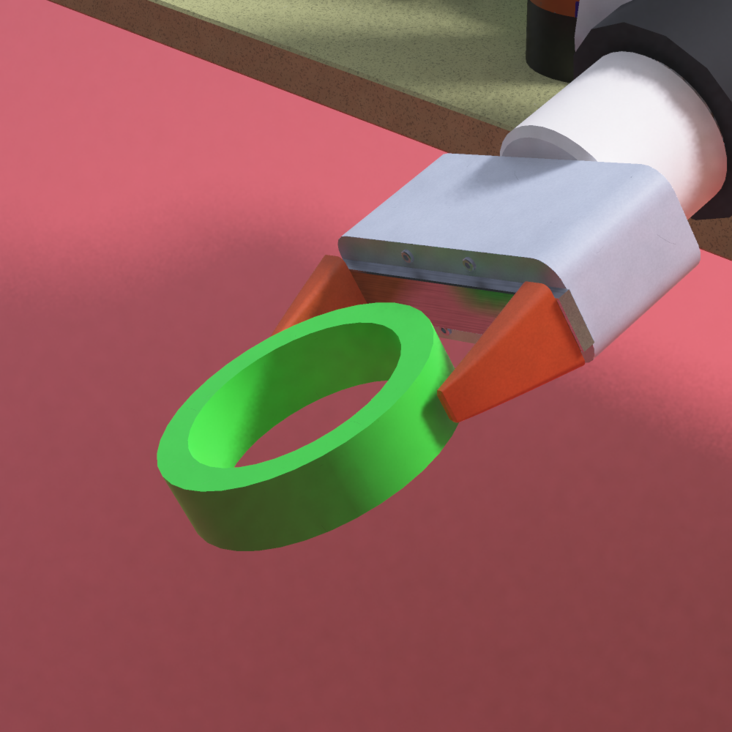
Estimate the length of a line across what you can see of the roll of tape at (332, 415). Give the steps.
Physical size ≈ 9.6 cm
Edges: (180, 505), (445, 350)
Apparent size = sqrt((445 - 180)^2 + (505 - 350)^2) = 307 px
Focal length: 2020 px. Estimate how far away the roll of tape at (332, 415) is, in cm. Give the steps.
Depth = focal length * physical size / apparent size = 2020 * 9.6 / 307 = 63.2 cm
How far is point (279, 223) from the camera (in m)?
2.622
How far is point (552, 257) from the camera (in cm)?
62.5
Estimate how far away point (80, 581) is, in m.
1.910
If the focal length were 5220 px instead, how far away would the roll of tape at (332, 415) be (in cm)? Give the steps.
Depth = focal length * physical size / apparent size = 5220 * 9.6 / 307 = 163.2 cm
